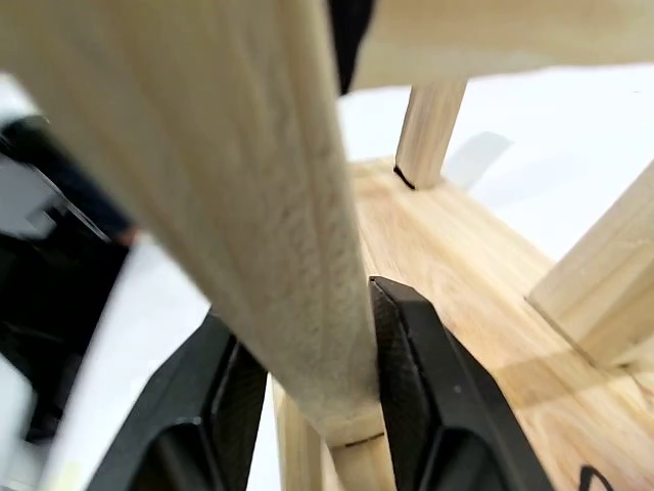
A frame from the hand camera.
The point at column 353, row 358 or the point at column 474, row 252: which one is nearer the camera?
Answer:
The point at column 353, row 358.
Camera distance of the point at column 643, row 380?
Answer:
13.5 cm.
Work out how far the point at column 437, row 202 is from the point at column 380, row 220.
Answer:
4.9 cm.
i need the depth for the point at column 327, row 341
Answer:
6.4 cm.
